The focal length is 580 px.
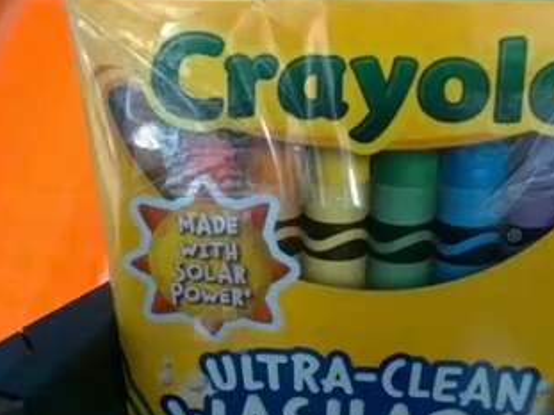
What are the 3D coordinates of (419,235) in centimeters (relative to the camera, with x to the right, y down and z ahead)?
(1.7, 0.3, 6.8)

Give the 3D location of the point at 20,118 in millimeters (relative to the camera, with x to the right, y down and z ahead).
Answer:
(-129, -45, 289)

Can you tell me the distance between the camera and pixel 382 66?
63mm

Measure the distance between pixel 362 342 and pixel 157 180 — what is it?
33 millimetres

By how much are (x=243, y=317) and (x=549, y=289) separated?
3.8 centimetres

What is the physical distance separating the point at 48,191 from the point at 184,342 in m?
0.217

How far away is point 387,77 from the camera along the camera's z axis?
6.3 cm

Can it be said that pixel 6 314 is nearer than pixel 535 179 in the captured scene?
No

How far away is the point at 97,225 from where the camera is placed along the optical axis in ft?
0.852

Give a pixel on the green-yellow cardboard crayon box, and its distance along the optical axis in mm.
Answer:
[371,246], 69 mm

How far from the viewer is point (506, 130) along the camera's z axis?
0.210 ft

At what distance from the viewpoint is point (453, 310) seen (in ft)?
0.233

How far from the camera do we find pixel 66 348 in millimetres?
71

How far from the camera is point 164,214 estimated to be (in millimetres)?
70

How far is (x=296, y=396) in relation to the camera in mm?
77

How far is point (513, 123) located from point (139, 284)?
4.9 cm

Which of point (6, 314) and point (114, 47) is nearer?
point (114, 47)
